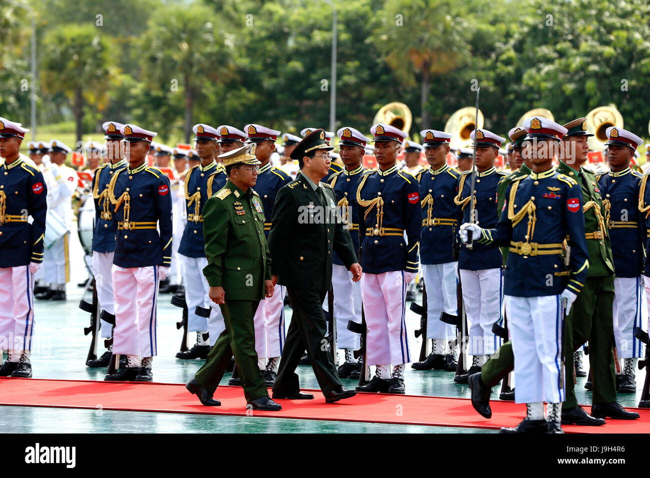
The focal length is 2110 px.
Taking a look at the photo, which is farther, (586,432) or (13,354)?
(13,354)

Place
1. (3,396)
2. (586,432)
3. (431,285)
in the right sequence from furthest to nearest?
(431,285), (3,396), (586,432)

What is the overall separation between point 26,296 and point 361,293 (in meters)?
3.20

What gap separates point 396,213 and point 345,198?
141cm

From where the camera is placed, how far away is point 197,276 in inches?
883

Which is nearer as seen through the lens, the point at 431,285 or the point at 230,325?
the point at 230,325

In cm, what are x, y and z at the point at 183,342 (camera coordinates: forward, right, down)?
(2252, -151, 110)

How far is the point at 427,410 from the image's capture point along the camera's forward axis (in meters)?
16.3

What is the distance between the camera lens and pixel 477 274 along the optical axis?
65.8ft

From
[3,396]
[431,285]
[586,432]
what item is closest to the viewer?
[586,432]

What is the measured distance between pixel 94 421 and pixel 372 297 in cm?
404

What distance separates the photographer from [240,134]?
21.0 m

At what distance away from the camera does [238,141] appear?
21.0 meters

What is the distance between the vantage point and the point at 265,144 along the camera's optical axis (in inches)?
804

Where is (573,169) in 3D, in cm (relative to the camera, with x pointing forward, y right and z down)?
(1633, 193, -54)

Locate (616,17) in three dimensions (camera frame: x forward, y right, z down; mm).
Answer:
(72000, 9963, -7573)

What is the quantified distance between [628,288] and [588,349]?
1.39 meters

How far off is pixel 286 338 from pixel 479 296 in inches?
123

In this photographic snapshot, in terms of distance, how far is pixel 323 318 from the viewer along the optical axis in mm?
16969

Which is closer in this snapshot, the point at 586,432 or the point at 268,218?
the point at 586,432

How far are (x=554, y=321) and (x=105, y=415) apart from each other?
3.59 m

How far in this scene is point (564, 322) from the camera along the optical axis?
14.7 m
